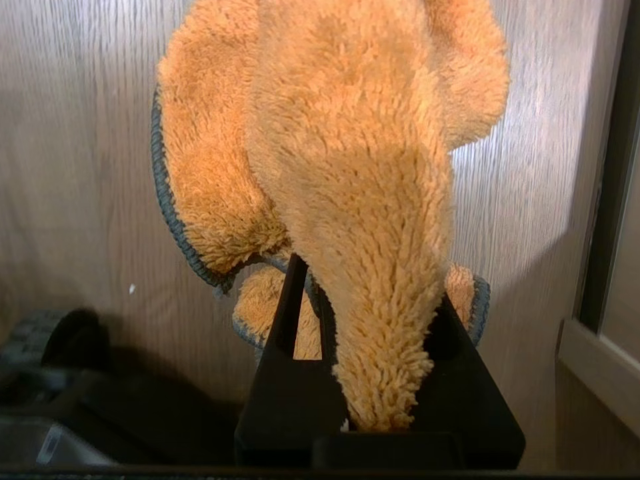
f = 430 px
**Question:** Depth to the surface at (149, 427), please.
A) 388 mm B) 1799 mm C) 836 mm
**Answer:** A

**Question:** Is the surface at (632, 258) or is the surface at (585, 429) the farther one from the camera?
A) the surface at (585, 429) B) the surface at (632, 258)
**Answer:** A

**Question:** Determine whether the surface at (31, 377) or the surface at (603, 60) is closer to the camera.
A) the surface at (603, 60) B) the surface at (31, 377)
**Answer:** B

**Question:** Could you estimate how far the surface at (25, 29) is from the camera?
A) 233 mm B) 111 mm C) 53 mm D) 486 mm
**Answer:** D

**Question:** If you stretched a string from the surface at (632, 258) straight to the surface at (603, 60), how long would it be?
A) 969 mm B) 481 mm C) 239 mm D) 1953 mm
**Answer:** C

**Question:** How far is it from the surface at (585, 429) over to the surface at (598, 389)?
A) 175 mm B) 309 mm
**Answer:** A

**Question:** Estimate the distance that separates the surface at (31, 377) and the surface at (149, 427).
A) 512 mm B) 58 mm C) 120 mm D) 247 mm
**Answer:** C

